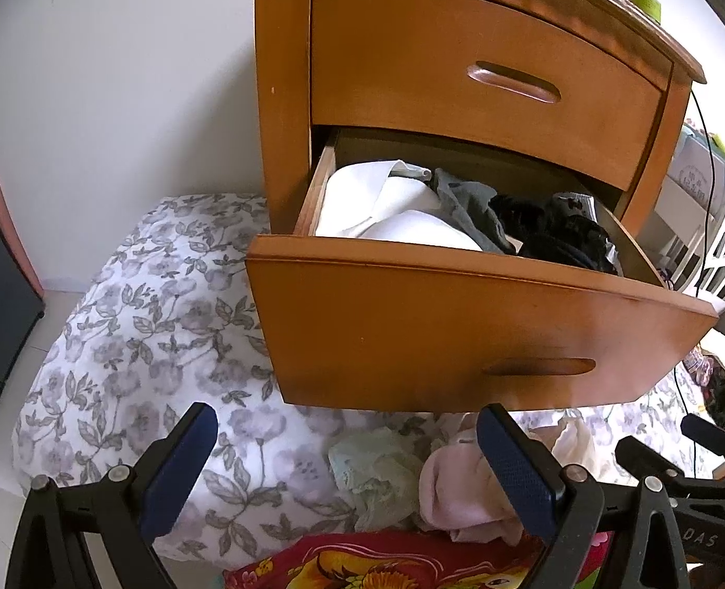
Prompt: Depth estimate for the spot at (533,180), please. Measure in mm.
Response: The depth is 391 mm.

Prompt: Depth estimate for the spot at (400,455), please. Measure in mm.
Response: The depth is 282 mm.

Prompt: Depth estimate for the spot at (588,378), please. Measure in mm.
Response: The depth is 202 mm.

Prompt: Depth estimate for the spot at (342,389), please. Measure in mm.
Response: The depth is 211 mm.

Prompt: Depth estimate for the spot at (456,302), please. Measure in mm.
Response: The depth is 149 mm.

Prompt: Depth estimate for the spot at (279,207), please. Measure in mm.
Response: The depth is 323 mm.

